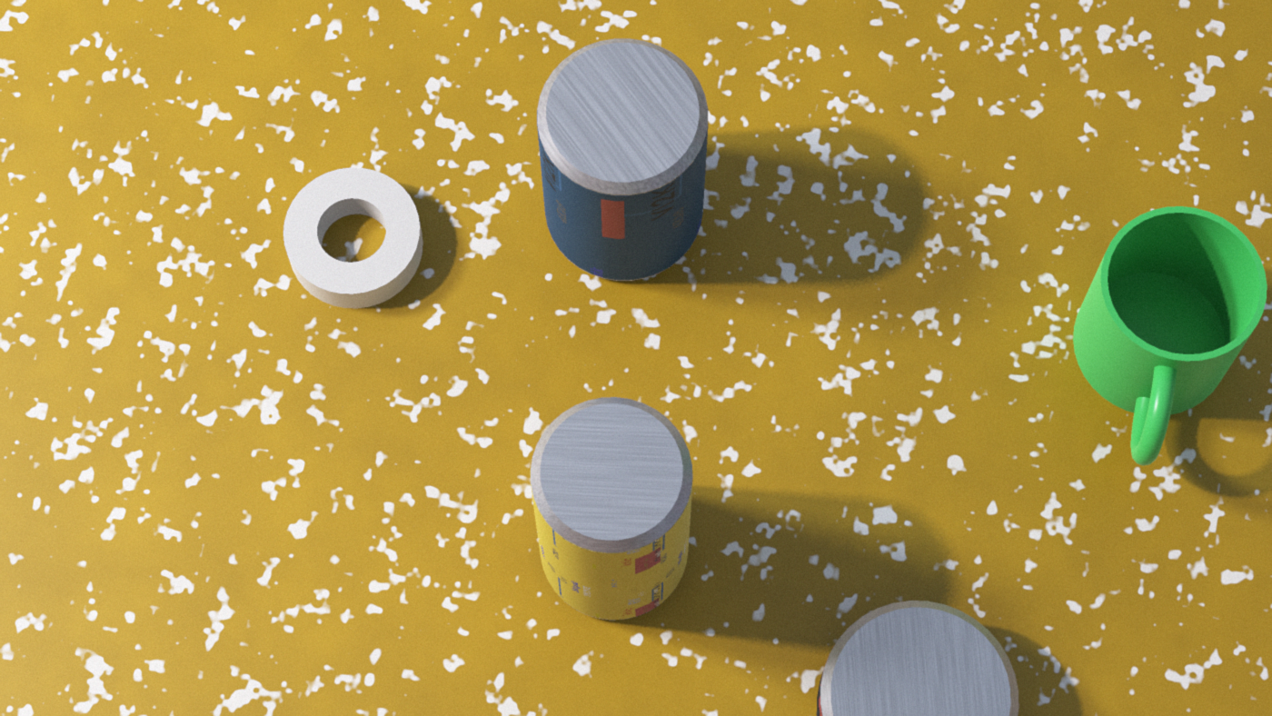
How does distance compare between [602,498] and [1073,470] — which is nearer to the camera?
[602,498]

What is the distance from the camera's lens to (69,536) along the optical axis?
117.0cm

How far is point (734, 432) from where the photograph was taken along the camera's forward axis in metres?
1.186

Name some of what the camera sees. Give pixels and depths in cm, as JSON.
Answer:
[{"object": "mug", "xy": [1171, 307], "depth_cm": 120.2}, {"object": "can", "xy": [623, 158], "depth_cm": 111.2}]

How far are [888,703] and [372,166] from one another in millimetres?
354

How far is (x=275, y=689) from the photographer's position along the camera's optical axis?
1.147 m

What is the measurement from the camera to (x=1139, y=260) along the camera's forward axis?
1191 mm

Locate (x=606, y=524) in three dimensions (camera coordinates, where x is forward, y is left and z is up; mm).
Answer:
(1045, 12, -67)

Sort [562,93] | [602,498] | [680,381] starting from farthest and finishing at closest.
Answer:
[680,381] > [562,93] > [602,498]

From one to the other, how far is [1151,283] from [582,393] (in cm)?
26.8

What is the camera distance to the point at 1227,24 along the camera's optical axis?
1.255 m

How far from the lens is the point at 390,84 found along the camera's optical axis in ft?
4.084

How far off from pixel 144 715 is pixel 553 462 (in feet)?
0.767

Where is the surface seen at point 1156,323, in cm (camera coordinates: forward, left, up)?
(119.9, -24.0, 1.6)

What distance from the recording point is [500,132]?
1.236m

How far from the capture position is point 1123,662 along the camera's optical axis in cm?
115.0

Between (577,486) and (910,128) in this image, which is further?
(910,128)

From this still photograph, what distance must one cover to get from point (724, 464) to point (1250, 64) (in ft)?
1.062
